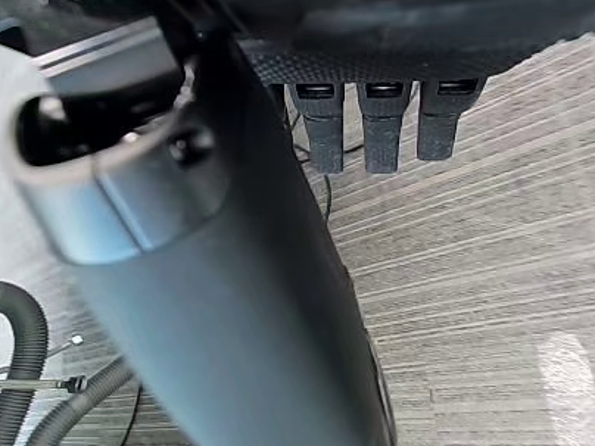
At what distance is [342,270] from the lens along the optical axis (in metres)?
0.070

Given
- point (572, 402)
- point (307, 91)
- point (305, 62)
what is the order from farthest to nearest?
point (572, 402) → point (307, 91) → point (305, 62)

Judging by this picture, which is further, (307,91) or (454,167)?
(454,167)

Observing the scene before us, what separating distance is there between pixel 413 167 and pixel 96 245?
2.313ft

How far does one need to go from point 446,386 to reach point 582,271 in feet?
0.829

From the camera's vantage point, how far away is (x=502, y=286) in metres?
0.586

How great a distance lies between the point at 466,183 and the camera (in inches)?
25.51

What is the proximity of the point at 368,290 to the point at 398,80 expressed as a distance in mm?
664

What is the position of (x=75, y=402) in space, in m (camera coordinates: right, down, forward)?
(-0.315, 0.258, 0.696)

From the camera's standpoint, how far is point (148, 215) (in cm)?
4.7

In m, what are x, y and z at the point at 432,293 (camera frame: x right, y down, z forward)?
(0.202, 0.107, 0.654)

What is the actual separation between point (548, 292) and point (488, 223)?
124 mm

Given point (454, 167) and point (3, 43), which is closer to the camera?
point (3, 43)

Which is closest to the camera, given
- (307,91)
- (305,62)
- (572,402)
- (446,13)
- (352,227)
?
(446,13)

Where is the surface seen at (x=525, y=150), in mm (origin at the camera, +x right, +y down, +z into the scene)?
(323, -102, 596)

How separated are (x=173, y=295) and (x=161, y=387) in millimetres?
17

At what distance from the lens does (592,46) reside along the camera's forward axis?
21.81 inches

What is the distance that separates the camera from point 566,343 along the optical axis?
1.738 feet

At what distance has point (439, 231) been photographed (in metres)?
0.664

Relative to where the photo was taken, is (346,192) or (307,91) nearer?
(307,91)

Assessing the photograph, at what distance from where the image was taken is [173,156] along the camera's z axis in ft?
0.149

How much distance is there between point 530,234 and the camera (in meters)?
0.571

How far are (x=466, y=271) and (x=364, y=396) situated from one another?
603 mm
